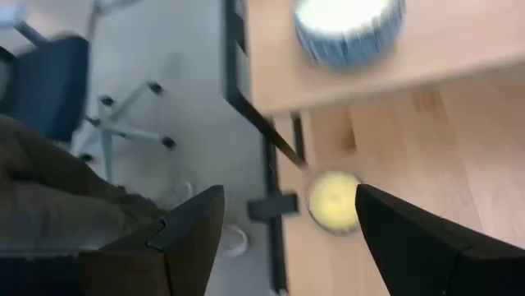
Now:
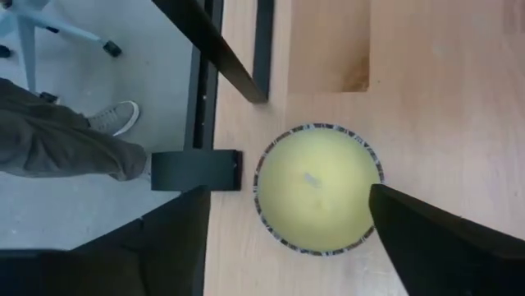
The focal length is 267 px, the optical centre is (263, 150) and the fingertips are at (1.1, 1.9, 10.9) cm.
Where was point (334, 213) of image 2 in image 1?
[348, 212]
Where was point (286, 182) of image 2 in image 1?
[322, 201]
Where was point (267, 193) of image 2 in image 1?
[314, 208]
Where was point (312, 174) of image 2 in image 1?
[334, 196]
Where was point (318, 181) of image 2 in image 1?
[337, 198]
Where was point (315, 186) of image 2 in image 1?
[337, 200]
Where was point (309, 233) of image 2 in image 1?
[338, 221]
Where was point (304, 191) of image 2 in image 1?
[332, 204]
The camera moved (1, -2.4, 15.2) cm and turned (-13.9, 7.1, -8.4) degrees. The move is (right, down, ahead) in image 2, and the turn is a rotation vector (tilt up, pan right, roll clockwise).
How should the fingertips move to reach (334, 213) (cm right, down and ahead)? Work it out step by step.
Same point in image 1: (348, 212)
Lens distortion: small
Without the rotation = (348, 212) rotated by (13.9, -7.1, 8.4) degrees = (306, 154)
Parallax in y = 154 - 213 = -59 px
Pixels from centre = 154 - 150 = 4 px
Depth = (focal length × move down - pixels from centre × move ahead) / parallax = (267 × (-2.4) - 4 × 15.2) / (-59) = (-640.8 - 60.8) / (-59) = -701.6 / (-59) = 11.9 cm
Right of the camera = (x - centre x) × depth / focal length = (334 - 263) × 11.9 / 267 = 3.2 cm
Down from the camera = (y - centre y) × depth / focal length = (213 - 150) × 11.9 / 267 = 2.8 cm
Offset = (right, down, depth) - fingertips = (3.2, 2.8, 11.9) - (1.1, 1.9, 10.9) = (2.1, 0.9, 1.0) cm
Would closing now pinch that exact spot? maybe
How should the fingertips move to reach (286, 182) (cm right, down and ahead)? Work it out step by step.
Same point in image 1: (322, 201)
Lens distortion: small
Without the rotation = (322, 201) rotated by (13.9, -7.1, 8.4) degrees = (284, 141)
Parallax in y = 141 - 182 = -41 px
Pixels from centre = 141 - 150 = -9 px
Depth = (focal length × move down - pixels from centre × move ahead) / parallax = (267 × (-2.4) - (-9) × 15.2) / (-41) = (-640.8 - (-136.8)) / (-41) = -504 / (-41) = 12.3 cm
Right of the camera = (x - centre x) × depth / focal length = (286 - 263) × 12.3 / 267 = 1.1 cm
Down from the camera = (y - centre y) × depth / focal length = (182 - 150) × 12.3 / 267 = 1.5 cm
Offset = (right, down, depth) - fingertips = (1.1, 1.5, 12.3) - (1.1, 1.9, 10.9) = (0.0, -0.4, 1.4) cm
Would closing now pinch that exact spot? maybe
